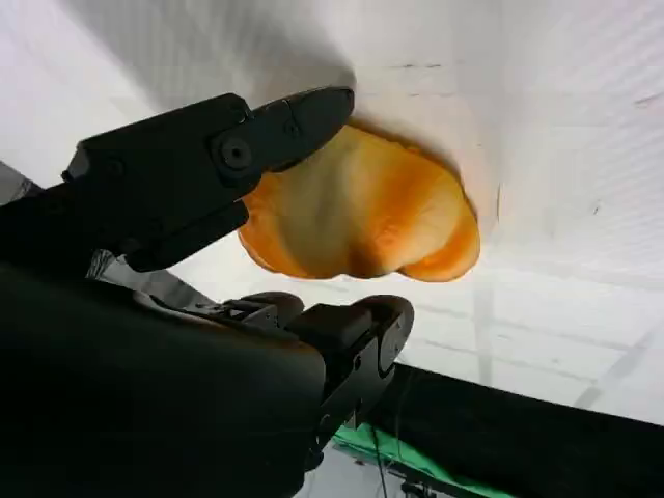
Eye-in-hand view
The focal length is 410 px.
(1) If I'm looking through this camera, how far away is the point at (634, 197)? [centimetres] Return JSON.
Solution: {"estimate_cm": 12.7}
(2) So how far is the point at (634, 197) from the point at (430, 309)? [centimetres] Return JSON.
Solution: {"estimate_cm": 15.7}
(3) farther from camera: the point at (582, 153) than the point at (562, 424)? Return JSON.
Solution: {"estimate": false}
(4) In the actual world, the point at (582, 153) is how far from the point at (309, 285)? [centimetres] Return JSON.
Solution: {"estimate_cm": 21.3}
(5) Compute the depth of the point at (309, 285) in camera coordinates. [centimetres] Return JSON.
Solution: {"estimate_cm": 30.3}
(6) How far back from the point at (493, 250) is the point at (430, 309) along the optical axis? [centimetres] Return JSON.
Solution: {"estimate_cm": 9.0}
(7) distance from camera to the point at (580, 252)? [centimetres] Return JSON.
Solution: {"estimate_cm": 16.1}
(8) What's the length of the vector from the point at (562, 424) to the point at (493, 250)? [centimetres] Return JSON.
Solution: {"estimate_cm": 56.4}
